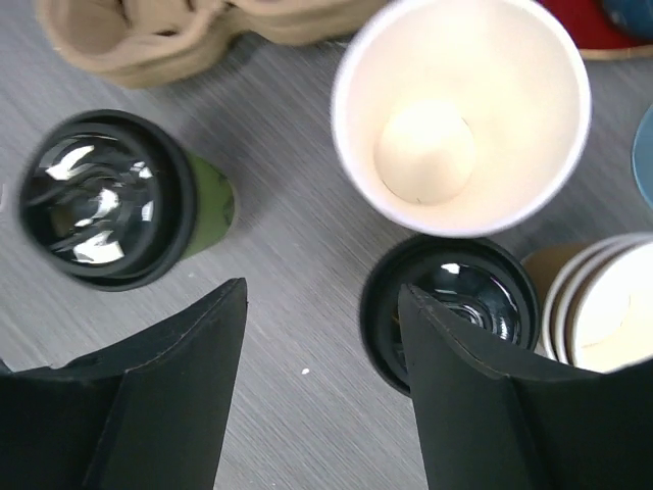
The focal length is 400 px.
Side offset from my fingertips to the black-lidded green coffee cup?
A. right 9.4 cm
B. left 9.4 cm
B

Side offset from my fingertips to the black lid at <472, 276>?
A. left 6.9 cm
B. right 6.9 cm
B

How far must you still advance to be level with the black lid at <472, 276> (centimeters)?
2.4 cm.

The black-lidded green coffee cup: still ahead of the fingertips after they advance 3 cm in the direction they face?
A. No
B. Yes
B

